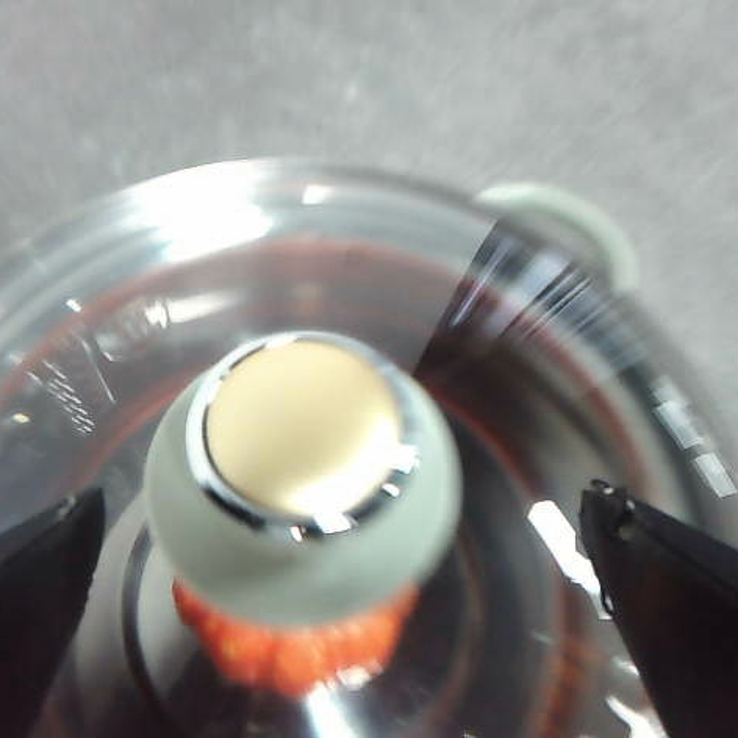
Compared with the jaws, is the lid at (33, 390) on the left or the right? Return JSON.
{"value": "left"}
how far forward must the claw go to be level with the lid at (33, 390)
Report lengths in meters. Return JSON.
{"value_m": 0.095}
